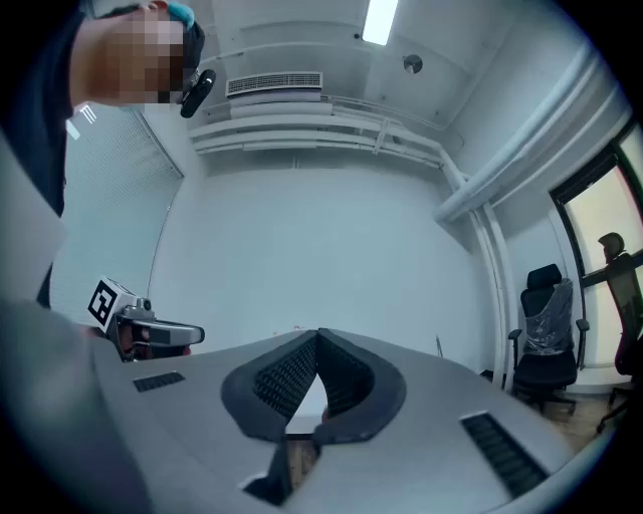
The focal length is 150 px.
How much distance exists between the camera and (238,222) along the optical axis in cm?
134.3

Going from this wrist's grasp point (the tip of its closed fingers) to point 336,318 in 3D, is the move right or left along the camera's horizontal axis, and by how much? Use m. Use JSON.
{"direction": "right", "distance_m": 0.122}

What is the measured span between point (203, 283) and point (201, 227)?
587 mm

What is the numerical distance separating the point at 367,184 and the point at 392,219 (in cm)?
52.0

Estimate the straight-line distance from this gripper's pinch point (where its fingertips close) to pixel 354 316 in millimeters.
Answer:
1184

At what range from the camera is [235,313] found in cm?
106.1

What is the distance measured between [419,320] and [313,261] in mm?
1117

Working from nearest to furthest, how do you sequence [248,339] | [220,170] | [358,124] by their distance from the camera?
[248,339]
[358,124]
[220,170]

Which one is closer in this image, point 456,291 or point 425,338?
point 425,338

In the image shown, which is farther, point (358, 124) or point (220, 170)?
point (220, 170)

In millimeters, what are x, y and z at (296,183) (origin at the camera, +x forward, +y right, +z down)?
(1560, -271, -780)

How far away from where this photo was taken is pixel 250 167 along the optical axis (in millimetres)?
1600

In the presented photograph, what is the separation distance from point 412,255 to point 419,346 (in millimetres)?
880

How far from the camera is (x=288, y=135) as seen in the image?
1.29 metres

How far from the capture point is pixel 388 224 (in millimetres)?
1492

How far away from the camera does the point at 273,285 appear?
1.18 m

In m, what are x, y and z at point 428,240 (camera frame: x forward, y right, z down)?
(1.485, 1.191, -0.155)

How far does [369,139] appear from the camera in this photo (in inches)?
54.59

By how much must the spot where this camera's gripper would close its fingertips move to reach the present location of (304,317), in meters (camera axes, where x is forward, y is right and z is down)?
(1.017, -0.123, 0.441)

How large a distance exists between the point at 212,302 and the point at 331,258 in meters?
1.08

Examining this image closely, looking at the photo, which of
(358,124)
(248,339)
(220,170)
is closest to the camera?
(248,339)

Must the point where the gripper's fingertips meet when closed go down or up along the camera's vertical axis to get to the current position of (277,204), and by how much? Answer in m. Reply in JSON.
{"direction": "up", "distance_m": 0.555}

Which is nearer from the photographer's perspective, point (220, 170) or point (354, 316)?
point (354, 316)

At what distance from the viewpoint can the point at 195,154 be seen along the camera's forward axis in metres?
1.21

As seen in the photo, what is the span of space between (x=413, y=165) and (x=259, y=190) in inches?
87.40

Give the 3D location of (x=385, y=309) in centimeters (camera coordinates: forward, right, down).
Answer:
(120.7, 54.8, 47.7)

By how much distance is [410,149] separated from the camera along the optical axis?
4.739 ft
